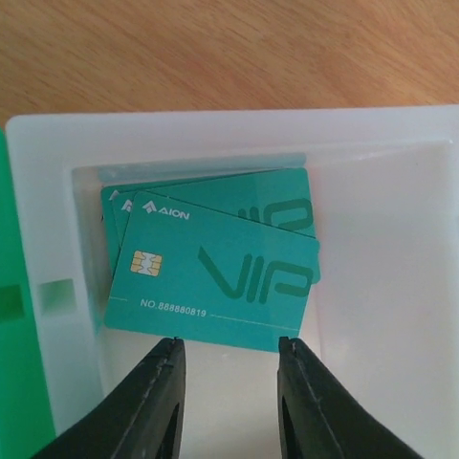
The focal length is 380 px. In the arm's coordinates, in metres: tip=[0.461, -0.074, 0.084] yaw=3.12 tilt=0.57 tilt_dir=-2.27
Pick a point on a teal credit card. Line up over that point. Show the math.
Teal credit card: pixel (206, 274)
Where the gripper would land: (176, 306)
Gap right in the image ≈ 0.012 m
Gap up in the image ≈ 0.012 m
Image right, in the arm's axes = (cos(yaw), sin(yaw)) = (cos(3.12), sin(3.12)) = (-1.000, 0.022)
Image up, in the arm's axes = (-sin(yaw), cos(yaw)) = (-0.022, -1.000)
Move = gap right * image right + gap up * image up = 0.012 * (-1.000, 0.022) + 0.012 * (-0.022, -1.000) = (-0.012, -0.012) m
Goal = tip + move = (0.461, -0.074) + (-0.012, -0.012) = (0.449, -0.086) m
Distance to move = sqrt((-0.012)^2 + (-0.012)^2) = 0.017 m
Lined up to begin with (within 0.02 m)? 0.017 < 0.02, so yes
